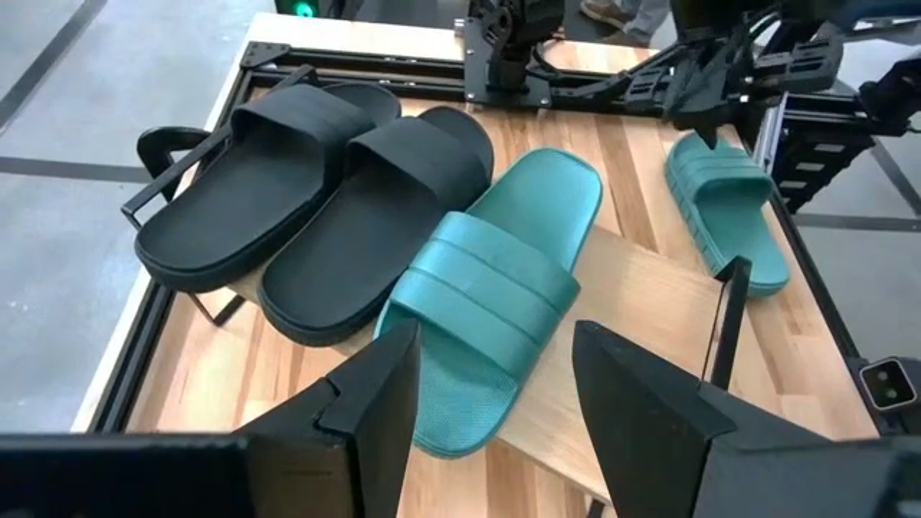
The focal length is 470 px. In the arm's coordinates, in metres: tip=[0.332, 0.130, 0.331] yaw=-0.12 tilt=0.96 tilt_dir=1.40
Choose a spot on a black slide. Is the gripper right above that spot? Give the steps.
Black slide: at (420, 160)
Going straight down, the gripper lands at: (460, 480)
Gap right in the picture ~ -0.033 m
Gap up in the picture ~ 0.207 m
Picture right, in the arm's axes = (cos(yaw), sin(yaw)) = (cos(-0.12), sin(-0.12)) = (0.993, -0.120)
Picture up, in the arm's axes = (-sin(yaw), cos(yaw)) = (0.120, 0.993)
Move = gap right * picture right + gap up * picture up = -0.033 * (0.993, -0.120) + 0.207 * (0.120, 0.993) = (-0.008, 0.210) m
Target = tip + move = (0.332, 0.130) + (-0.008, 0.210) = (0.324, 0.340) m
Distance to move = sqrt((-0.008)**2 + 0.210**2) = 0.210 m
Lined up (within 0.02 m)? 0.210 >= 0.02, so no
